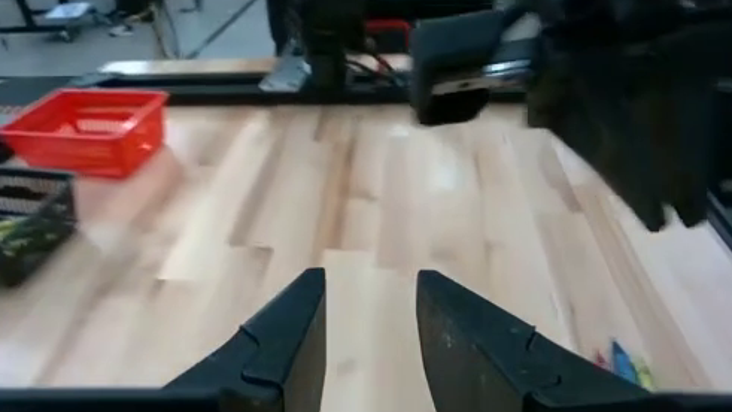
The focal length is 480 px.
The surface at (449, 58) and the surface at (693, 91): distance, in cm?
9.9 centimeters
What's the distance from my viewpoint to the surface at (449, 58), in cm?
21.1 centimeters
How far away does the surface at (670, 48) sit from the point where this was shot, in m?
0.204 meters
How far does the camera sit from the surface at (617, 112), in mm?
206 millimeters
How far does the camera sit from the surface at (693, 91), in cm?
20.5 centimeters
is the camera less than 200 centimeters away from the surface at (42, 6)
no
